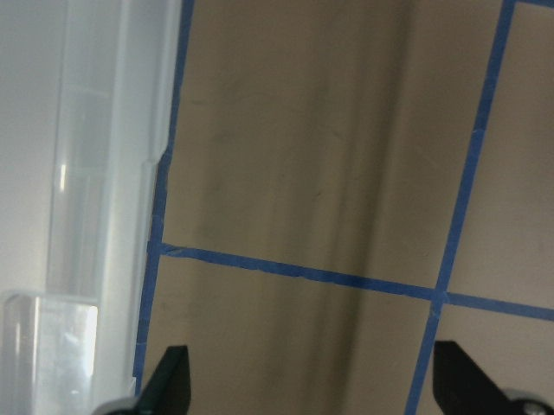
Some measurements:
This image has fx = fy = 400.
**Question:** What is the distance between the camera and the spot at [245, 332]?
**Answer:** about 33.6 centimeters

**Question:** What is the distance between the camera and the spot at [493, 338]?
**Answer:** about 33.7 centimeters

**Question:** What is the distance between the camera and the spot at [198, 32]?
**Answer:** about 30.2 centimeters

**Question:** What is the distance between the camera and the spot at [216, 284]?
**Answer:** about 33.0 centimeters

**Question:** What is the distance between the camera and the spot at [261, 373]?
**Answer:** about 34.1 centimeters

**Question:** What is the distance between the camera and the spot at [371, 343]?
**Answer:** about 33.8 centimeters

